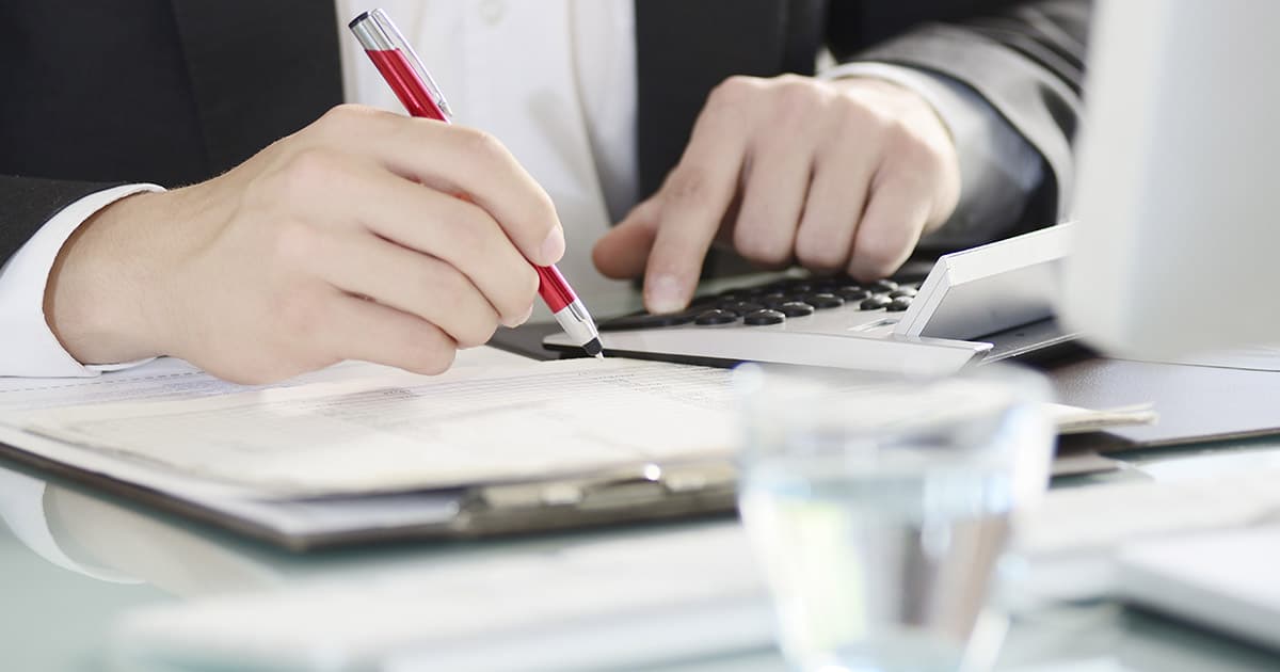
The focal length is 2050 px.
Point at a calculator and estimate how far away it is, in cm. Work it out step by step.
Pixel: (865, 315)
Edge pixels: (546, 346), (1054, 296)
Apparent size = √((1054 - 546)² + (346 - 296)²) = 510 px
Physical size ≈ 15.9 cm
Depth = focal length × physical size / apparent size = 2050 × 15.9 / 510 = 63.9 cm
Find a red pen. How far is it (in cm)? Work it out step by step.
Pixel: (440, 109)
Edge pixels: (363, 14), (601, 354)
Apparent size = √((601 - 363)² + (354 - 14)²) = 415 px
Physical size ≈ 12.8 cm
Depth = focal length × physical size / apparent size = 2050 × 12.8 / 415 = 63.2 cm
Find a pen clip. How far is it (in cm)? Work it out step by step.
Pixel: (395, 40)
Edge pixels: (361, 14), (452, 120)
Apparent size = √((452 - 361)² + (120 - 14)²) = 140 px
Physical size ≈ 4.2 cm
Depth = focal length × physical size / apparent size = 2050 × 4.2 / 140 = 61.5 cm
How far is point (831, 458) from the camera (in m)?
0.390
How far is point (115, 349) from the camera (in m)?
0.655
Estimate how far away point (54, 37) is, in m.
0.874
